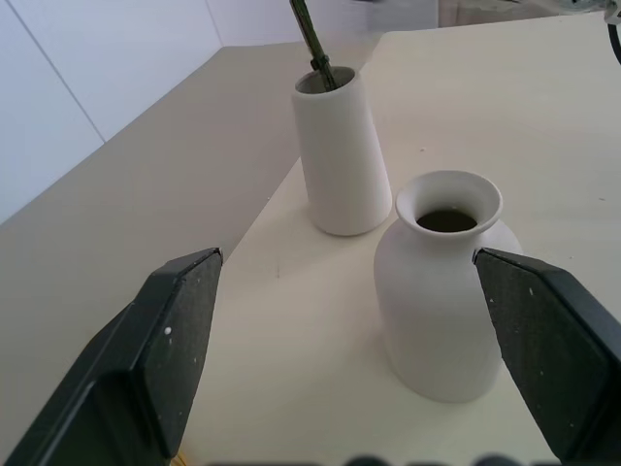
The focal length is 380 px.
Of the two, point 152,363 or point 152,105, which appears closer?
point 152,363

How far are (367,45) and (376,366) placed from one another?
0.641m

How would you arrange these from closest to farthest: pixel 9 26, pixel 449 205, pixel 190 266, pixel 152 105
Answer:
pixel 190 266 < pixel 449 205 < pixel 9 26 < pixel 152 105

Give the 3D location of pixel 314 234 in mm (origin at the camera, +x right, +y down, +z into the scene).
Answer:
(4, 0, 380)

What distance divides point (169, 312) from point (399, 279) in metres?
0.137

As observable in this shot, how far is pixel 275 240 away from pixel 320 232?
0.047m

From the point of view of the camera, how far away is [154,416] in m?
0.063

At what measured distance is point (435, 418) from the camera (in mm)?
236

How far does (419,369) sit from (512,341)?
0.474ft

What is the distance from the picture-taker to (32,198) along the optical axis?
581 mm

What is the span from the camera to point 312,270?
13.70 inches

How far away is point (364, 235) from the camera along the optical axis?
1.189 ft

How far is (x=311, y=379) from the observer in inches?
10.72

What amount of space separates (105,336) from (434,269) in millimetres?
141

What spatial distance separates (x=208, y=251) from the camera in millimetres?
95

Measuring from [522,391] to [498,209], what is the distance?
100 mm

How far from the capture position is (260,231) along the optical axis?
1.319 feet

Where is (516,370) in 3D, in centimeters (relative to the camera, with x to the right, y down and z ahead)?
(4.5, 3.0, 8.4)

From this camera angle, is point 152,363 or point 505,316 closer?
point 152,363

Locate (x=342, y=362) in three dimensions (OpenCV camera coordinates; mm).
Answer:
(23, 92, 275)

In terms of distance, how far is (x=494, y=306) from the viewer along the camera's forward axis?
0.308ft

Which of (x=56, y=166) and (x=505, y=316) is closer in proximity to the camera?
(x=505, y=316)

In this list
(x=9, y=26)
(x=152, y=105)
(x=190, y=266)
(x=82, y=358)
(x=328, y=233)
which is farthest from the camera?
(x=152, y=105)
